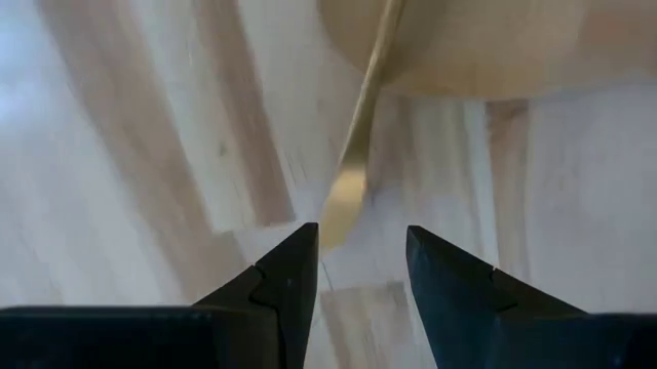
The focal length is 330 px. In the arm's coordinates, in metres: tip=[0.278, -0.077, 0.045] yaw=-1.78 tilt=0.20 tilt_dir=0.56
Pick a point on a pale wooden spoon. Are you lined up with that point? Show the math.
Pale wooden spoon: at (354, 174)
Spot straight below the gripper: (366, 209)
Error right in the picture ≈ -0.005 m
Error up in the picture ≈ 0.016 m
Picture right, in the arm's axes = (cos(yaw), sin(yaw)) = (cos(-1.78), sin(-1.78)) = (-0.208, -0.978)
Picture up, in the arm's axes = (-sin(yaw), cos(yaw)) = (0.978, -0.208)
Move = error right × picture right + error up × picture up = -0.005 × (-0.208, -0.978) + 0.016 × (0.978, -0.208) = (0.017, 0.002) m
Goal = tip + move = (0.278, -0.077) + (0.017, 0.002) = (0.295, -0.075) m
Distance to move = √(0.017² + 0.002²) = 0.017 m
Lined up (within 0.02 m)? 0.017 < 0.02, so yes
